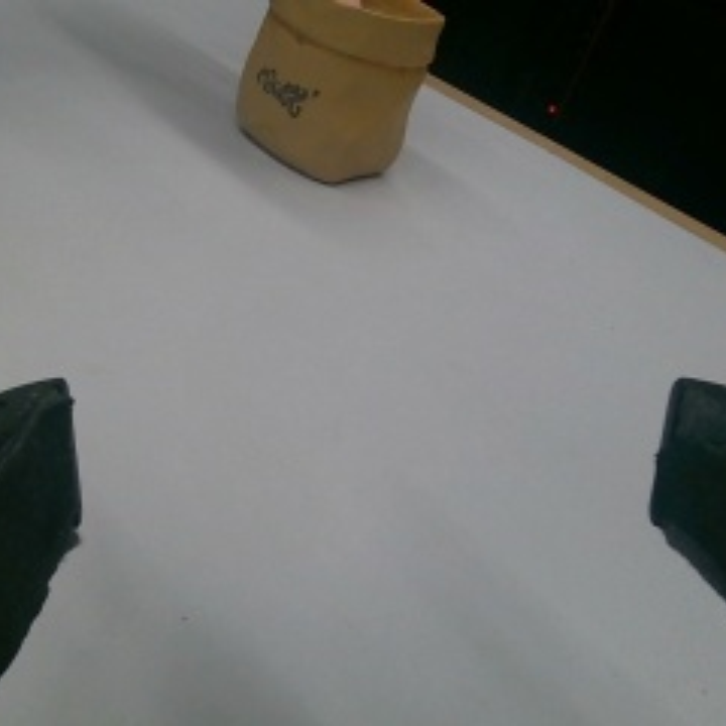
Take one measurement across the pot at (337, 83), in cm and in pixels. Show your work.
Physical size ≈ 7.7 cm
Edges: (253, 50), (409, 105)
Size in the image = √((409 − 253)² + (105 − 50)²) = 165 px
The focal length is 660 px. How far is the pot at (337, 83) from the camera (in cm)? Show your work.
Depth = focal length × physical size / size in the image = 660 × 7.7 / 165 = 30.8 cm
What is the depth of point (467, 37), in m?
1.66
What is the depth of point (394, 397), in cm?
20.6
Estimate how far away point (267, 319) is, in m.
0.22
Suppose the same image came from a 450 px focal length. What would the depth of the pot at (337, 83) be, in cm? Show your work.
Depth = focal length × physical size / size in the image = 450 × 7.7 / 165 = 21.0 cm
